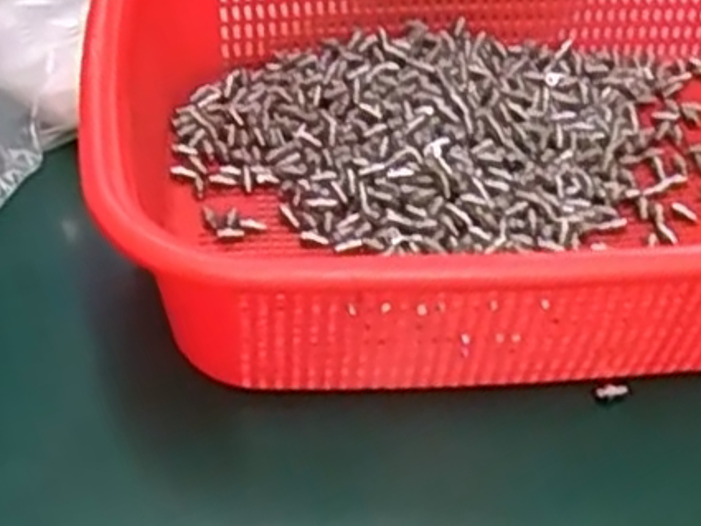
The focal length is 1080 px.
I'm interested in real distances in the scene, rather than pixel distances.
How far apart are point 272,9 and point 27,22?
103 mm

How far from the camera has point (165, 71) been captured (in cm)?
40.7

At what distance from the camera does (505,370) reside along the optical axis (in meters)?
0.33

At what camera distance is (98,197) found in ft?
0.93

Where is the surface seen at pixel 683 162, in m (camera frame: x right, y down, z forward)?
(0.125, -0.038, 0.409)

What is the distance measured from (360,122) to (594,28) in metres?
0.12

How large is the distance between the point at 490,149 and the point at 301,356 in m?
0.13

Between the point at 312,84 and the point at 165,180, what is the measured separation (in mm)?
77

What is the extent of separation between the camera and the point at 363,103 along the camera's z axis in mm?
406

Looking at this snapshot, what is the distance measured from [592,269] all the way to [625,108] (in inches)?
6.86

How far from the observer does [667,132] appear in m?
0.42

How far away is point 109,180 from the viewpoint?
289 millimetres

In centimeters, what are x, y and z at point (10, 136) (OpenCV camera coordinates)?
(-12.2, -4.5, 38.2)

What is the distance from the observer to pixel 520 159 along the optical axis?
39.6 centimetres

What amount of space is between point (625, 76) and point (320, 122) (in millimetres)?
130

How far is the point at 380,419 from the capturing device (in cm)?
38.9

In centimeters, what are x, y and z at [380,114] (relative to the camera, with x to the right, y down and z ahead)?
(1.1, -5.5, 40.2)

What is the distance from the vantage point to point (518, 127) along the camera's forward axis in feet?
1.32
